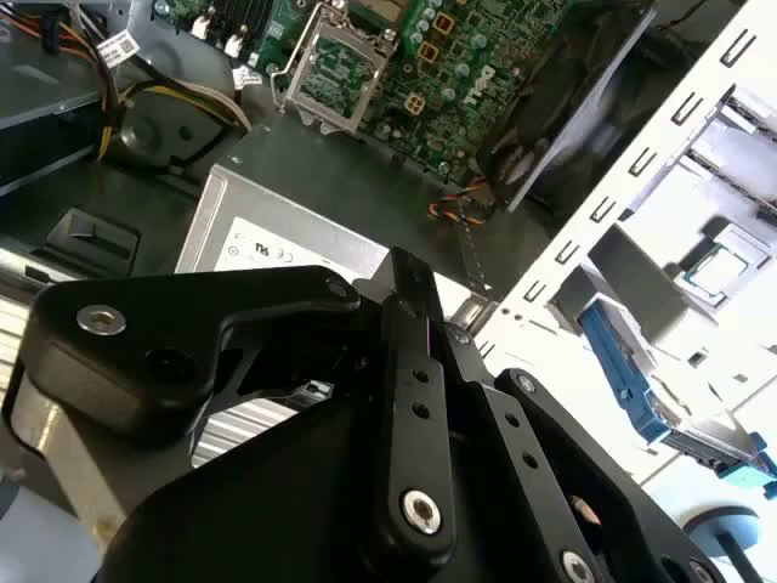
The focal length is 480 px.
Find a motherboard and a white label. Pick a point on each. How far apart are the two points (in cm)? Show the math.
Motherboard: pixel (410, 75), depth ≈ 31.0 cm
White label: pixel (119, 47), depth ≈ 28.3 cm
Difference across the image ≈ 17.5 cm
Depth difference = 31.0 - 28.3 = 2.7 cm
Total distance = sqrt(difference across the image^2 + depth difference^2) = sqrt(17.5^2 + 2.7^2) = 17.7 cm
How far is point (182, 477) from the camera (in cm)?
6.0
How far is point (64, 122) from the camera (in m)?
0.26
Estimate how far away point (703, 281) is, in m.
0.38
